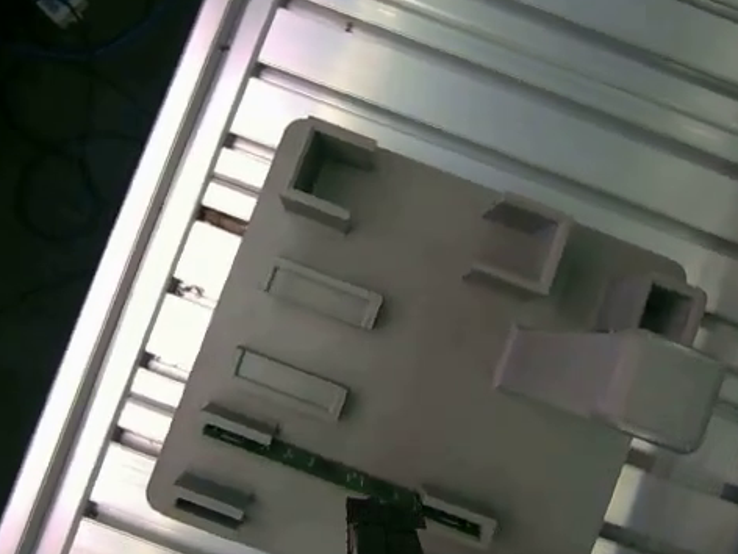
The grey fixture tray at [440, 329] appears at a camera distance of 30.9 cm.
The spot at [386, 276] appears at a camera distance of 30.9 cm.
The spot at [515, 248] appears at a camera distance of 31.4 cm.
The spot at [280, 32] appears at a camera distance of 32.2 cm.
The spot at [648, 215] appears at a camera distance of 32.9 cm.
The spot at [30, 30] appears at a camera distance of 113.2 cm.
